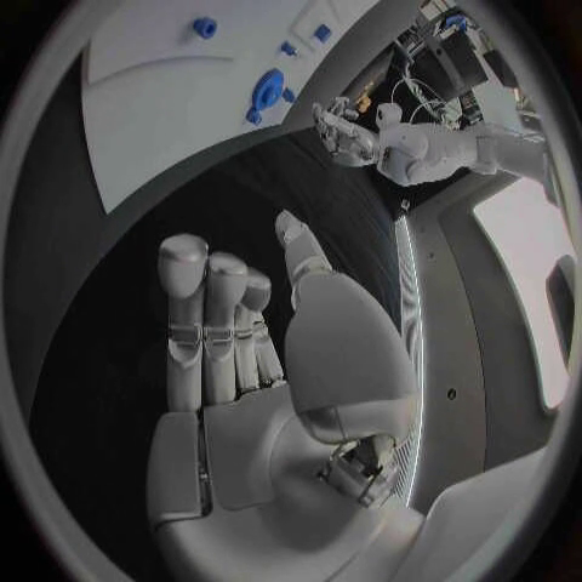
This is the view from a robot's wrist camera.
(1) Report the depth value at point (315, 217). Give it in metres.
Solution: 1.034 m
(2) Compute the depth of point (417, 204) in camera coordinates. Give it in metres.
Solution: 2.357 m
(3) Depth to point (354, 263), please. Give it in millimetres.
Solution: 1165 mm
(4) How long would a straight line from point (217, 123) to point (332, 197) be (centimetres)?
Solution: 131.1 cm
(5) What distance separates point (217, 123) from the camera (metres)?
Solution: 0.164 m
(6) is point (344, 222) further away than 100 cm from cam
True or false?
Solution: True
